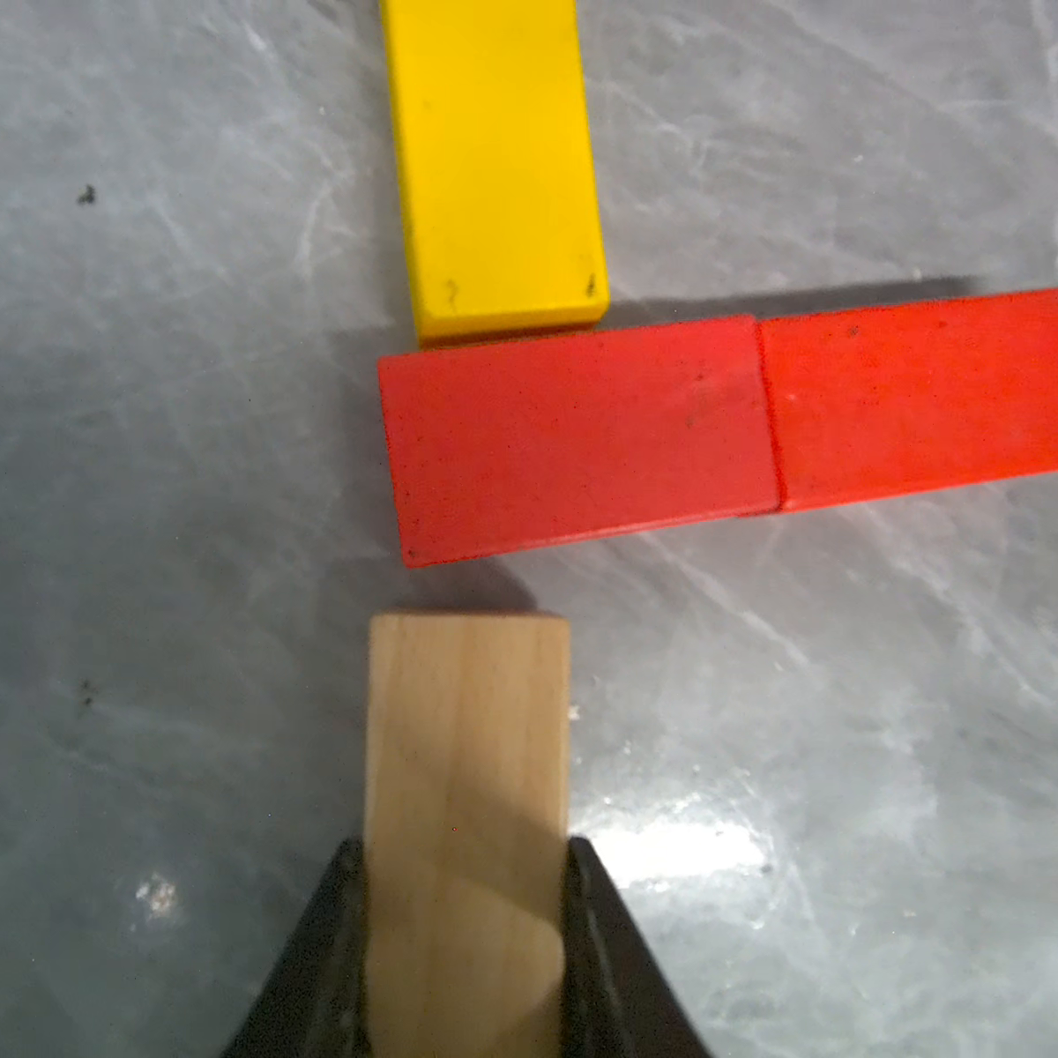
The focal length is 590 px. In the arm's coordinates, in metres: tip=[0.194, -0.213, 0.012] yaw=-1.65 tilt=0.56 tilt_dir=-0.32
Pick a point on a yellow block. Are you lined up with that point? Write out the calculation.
Yellow block: pixel (494, 157)
Going straight down, the gripper lands at: (475, 866)
Gap right in the picture ≈ 0.001 m
Gap up in the picture ≈ 0.103 m
Picture right, in the arm's axes = (cos(yaw), sin(yaw)) = (cos(-1.65), sin(-1.65)) = (-0.079, -0.997)
Picture up, in the arm's axes = (-sin(yaw), cos(yaw)) = (0.997, -0.079)
Move = gap right * picture right + gap up * picture up = 0.001 * (-0.079, -0.997) + 0.103 * (0.997, -0.079) = (0.103, -0.009) m
New position = tip + move = (0.194, -0.213) + (0.103, -0.009) = (0.297, -0.222) m
Length of the move = sqrt(0.103^2 + (-0.009)^2) = 0.103 m
Lined up (within 0.02 m)? 0.103 >= 0.02, so no
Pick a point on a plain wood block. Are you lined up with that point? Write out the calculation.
Plain wood block: pixel (465, 778)
Going straight down, the gripper lands at: (475, 866)
Gap right in the picture ≈ -0.004 m
Gap up in the picture ≈ 0.019 m
Picture right, in the arm's axes = (cos(yaw), sin(yaw)) = (cos(-1.65), sin(-1.65)) = (-0.079, -0.997)
Picture up, in the arm's axes = (-sin(yaw), cos(yaw)) = (0.997, -0.079)
Move = gap right * picture right + gap up * picture up = -0.004 * (-0.079, -0.997) + 0.019 * (0.997, -0.079) = (0.019, 0.002) m
New position = tip + move = (0.194, -0.213) + (0.019, 0.002) = (0.213, -0.211) m
Length of the move = sqrt(0.019^2 + 0.002^2) = 0.019 m
Lined up (within 0.02 m)? 0.019 < 0.02, so yes
